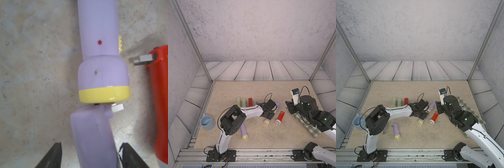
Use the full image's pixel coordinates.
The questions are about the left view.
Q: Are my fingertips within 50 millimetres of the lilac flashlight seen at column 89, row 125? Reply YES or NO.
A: YES
